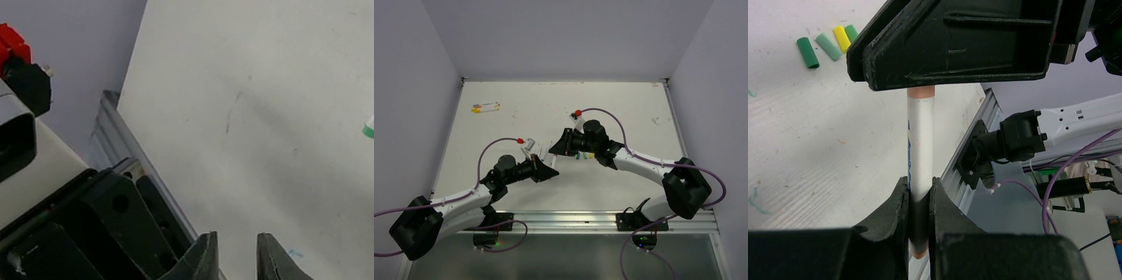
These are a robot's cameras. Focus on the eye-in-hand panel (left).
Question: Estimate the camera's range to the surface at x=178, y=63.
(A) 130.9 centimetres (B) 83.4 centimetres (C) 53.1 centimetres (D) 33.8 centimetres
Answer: C

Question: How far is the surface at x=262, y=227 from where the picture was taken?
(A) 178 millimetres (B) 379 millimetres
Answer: B

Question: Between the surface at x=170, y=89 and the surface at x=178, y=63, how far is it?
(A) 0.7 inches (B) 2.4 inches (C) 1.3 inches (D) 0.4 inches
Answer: C

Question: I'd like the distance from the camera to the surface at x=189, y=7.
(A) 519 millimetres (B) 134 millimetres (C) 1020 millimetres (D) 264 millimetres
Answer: A

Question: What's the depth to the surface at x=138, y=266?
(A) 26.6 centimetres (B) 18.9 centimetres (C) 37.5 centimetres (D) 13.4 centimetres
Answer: B

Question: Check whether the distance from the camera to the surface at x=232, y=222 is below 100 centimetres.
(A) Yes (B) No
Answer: A

